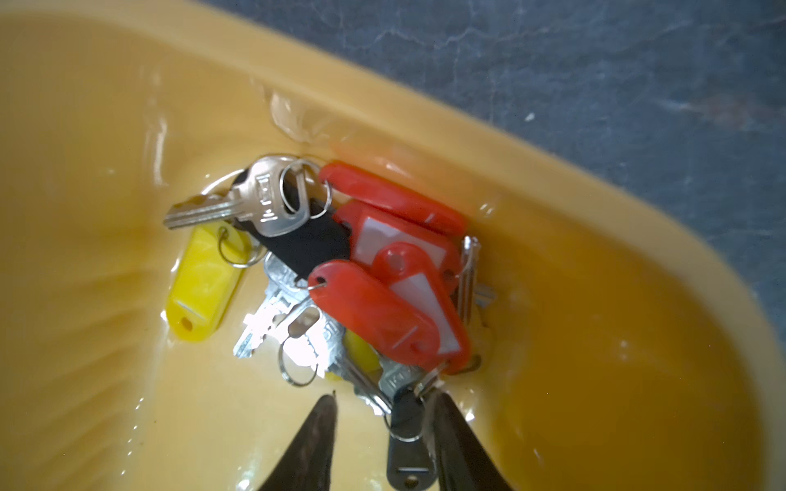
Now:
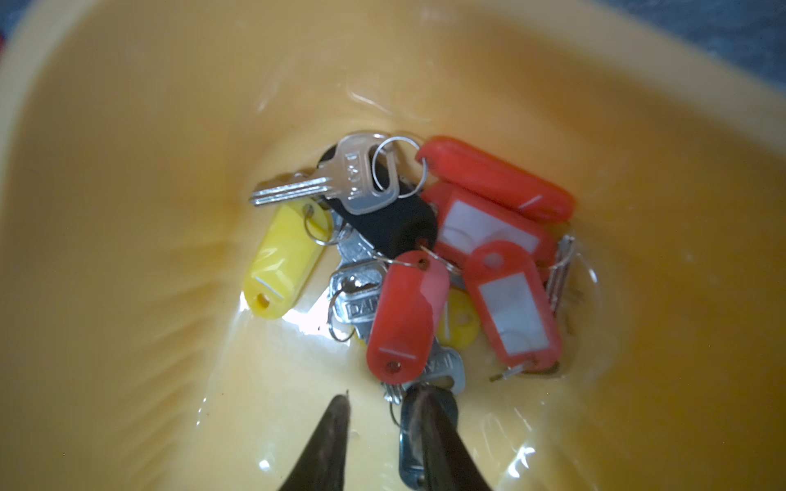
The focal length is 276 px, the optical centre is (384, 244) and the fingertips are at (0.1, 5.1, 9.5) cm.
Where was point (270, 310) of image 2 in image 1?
[195, 333]
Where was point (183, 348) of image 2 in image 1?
[104, 379]
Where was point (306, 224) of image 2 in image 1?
[221, 247]
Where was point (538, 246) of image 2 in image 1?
[445, 256]
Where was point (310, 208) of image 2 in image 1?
[225, 231]
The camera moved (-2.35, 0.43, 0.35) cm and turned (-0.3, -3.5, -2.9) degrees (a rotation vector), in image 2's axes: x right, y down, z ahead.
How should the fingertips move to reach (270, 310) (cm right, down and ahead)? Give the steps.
In image 1: (195, 333)
Lens distortion: small
Corrected for the turn = (195, 333) rotated by (0.3, 3.5, 2.9) degrees = (215, 319)
Disparity in x = 215 − 270 = -55 px
Pixels from centre = 215 − 384 = -169 px
Depth = (focal length × move right − pixels from centre × move ahead) / disparity = (276 × (-2.35) − (-169) × 0.35) / (-55) = (-648.6 − (-59.15)) / (-55) = -589.45 / (-55) = 10.7 cm
Right of the camera ≈ -4.4 cm
Down from the camera ≈ 2.4 cm
Offset = (right, down, depth) − fingertips = (-4.4, 2.4, 10.7) − (0.1, 5.1, 9.5) = (-4.5, -2.7, 1.2) cm
Would closing now pinch that exact spot? no
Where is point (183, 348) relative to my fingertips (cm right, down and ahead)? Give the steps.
In image 1: (104, 379)
Lens distortion: small
Corrected for the turn = (104, 379) rotated by (0.3, 3.5, 2.9) degrees = (131, 356)
Disparity in x = 131 − 183 = -52 px
Pixels from centre = 131 − 384 = -253 px
Depth = (focal length × move right − pixels from centre × move ahead) / disparity = (276 × (-2.35) − (-253) × 0.35) / (-52) = (-648.6 − (-88.55)) / (-52) = -560.05 / (-52) = 10.8 cm
Right of the camera ≈ -7.9 cm
Down from the camera ≈ 3.8 cm
Offset = (right, down, depth) − fingertips = (-7.9, 3.8, 10.8) − (0.1, 5.1, 9.5) = (-8.0, -1.3, 1.3) cm
Would closing now pinch that exact spot? no
